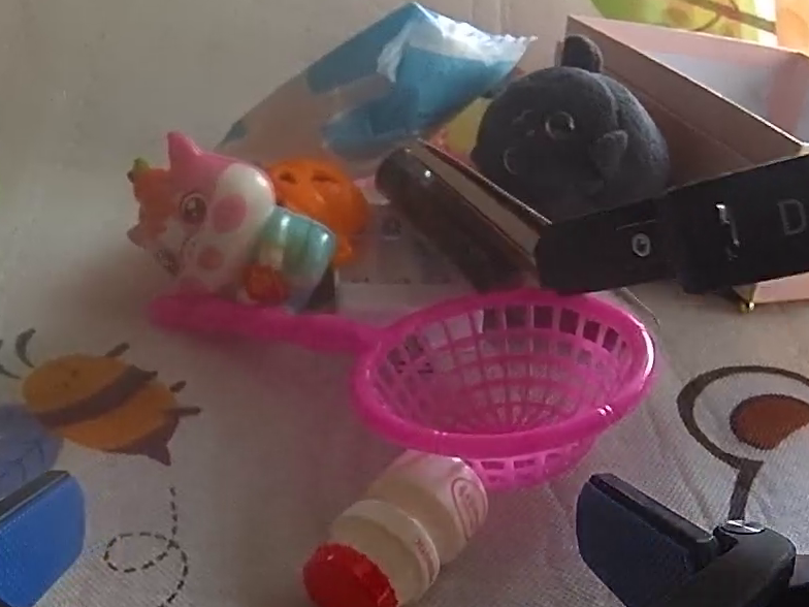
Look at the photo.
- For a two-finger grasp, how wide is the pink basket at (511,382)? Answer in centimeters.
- A gripper closing on the pink basket at (511,382) needs an opening of about 7.3 cm.
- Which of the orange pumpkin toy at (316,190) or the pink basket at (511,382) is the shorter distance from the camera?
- The orange pumpkin toy at (316,190) and the pink basket at (511,382) differ in depth, and the closer of them is the pink basket.
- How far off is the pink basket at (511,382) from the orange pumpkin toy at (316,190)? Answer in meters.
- Measured in 3D, the distance from the orange pumpkin toy at (316,190) to the pink basket at (511,382) is 0.103 m.
